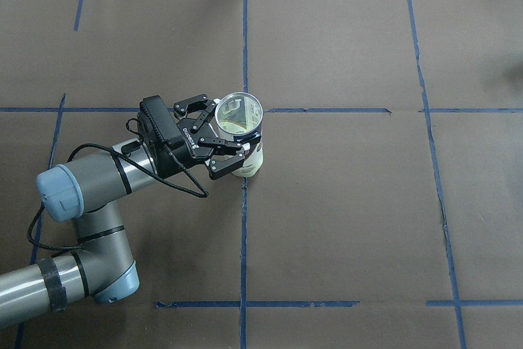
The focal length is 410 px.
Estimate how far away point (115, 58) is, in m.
0.94
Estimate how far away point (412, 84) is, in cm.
92.9
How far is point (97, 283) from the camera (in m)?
0.63
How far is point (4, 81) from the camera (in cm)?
91.8
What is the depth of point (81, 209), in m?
0.56
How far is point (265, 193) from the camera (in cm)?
82.8
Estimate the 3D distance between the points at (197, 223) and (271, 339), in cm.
25.5
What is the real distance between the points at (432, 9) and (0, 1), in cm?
104.7
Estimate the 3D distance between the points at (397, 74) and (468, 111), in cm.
17.3
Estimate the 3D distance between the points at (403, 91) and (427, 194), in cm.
24.1
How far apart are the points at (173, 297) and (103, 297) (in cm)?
15.2
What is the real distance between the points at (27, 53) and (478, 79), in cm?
103.4
